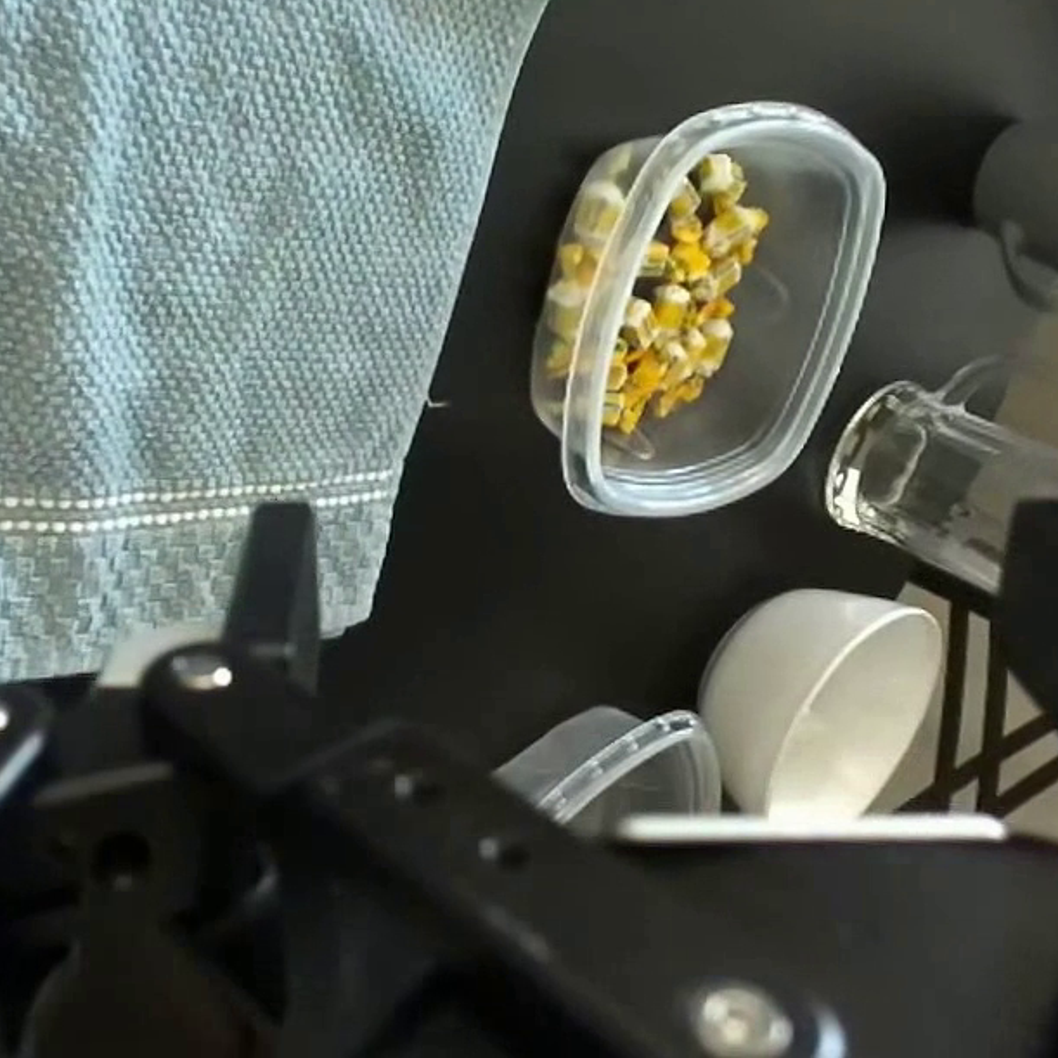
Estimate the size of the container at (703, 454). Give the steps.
Physical span ≈ 16.6 cm
Opposite edges: (656, 514), (748, 102)
Apparent span = √((748 - 656)² + (514 - 102)²) = 422 px
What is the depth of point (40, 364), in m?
0.38
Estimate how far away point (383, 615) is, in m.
0.52
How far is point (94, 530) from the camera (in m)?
0.41
